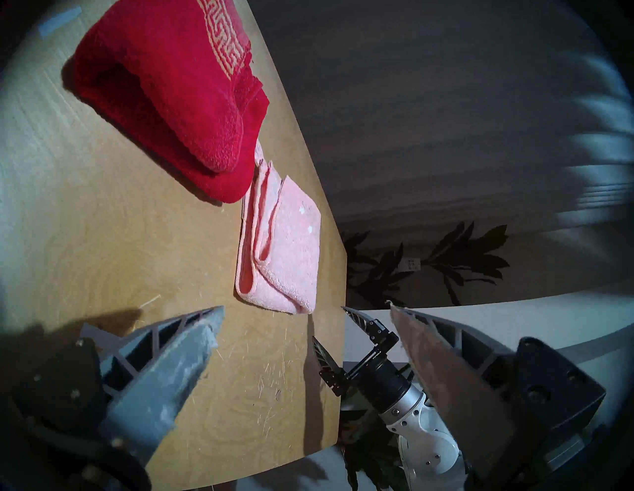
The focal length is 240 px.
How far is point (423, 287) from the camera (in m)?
1.347
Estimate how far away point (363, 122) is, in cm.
100.7
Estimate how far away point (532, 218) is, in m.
1.297
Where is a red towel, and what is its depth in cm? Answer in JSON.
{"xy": [171, 85], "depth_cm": 12.6}
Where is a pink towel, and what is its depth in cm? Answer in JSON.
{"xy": [288, 254], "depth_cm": 32.9}
